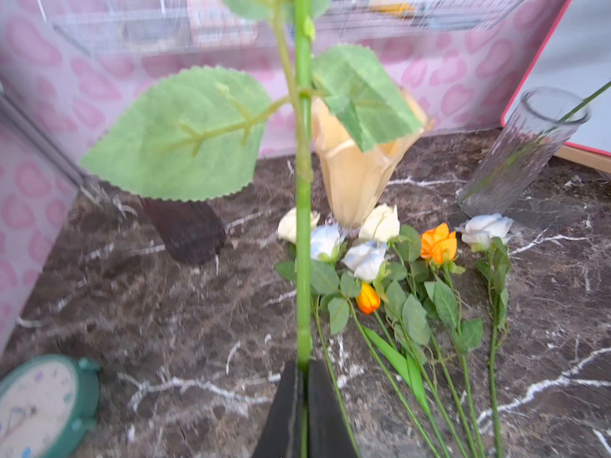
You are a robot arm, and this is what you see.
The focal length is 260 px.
- the orange rose at (302, 198) distance from viewpoint: 8.8 centimetres
- the purple vase at (188, 234) distance from viewpoint: 40.1 centimetres
- the big leaf at (181, 135) distance from viewpoint: 7.9 centimetres
- the clock at (33, 408) distance from viewpoint: 32.2 centimetres
- the point at (562, 283) distance from viewpoint: 41.1 centimetres
- the point at (243, 283) distance from viewpoint: 43.6 centimetres
- nearer to lens (the point at (503, 24) / the point at (356, 103)): the point at (356, 103)
